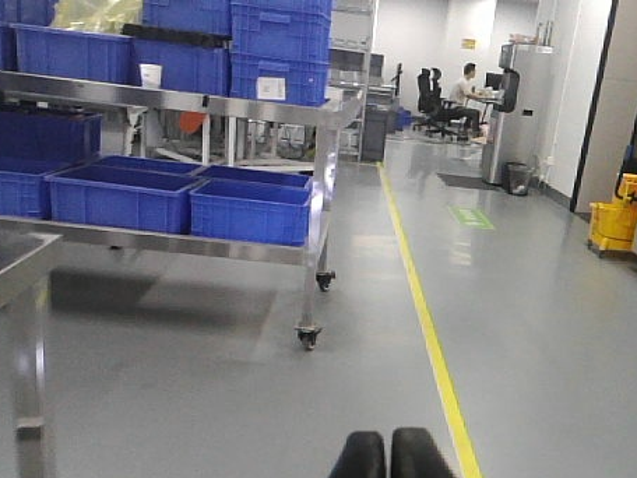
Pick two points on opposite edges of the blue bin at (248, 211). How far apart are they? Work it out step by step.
True size ≈ 39.2 cm
Opposite edges: (192, 206), (307, 218)
Apparent size = √((307 - 192)² + (218 - 206)²) = 116 px
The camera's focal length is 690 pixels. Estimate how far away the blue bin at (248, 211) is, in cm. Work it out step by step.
Depth = focal length · true size / apparent size = 690 · 39.2 / 116 = 233.2 cm
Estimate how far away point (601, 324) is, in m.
3.209
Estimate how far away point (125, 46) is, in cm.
226.4
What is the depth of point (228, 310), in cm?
279.5
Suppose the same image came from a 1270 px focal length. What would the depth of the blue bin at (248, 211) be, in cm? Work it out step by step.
Depth = focal length · true size / apparent size = 1270 · 39.2 / 116 = 429.2 cm
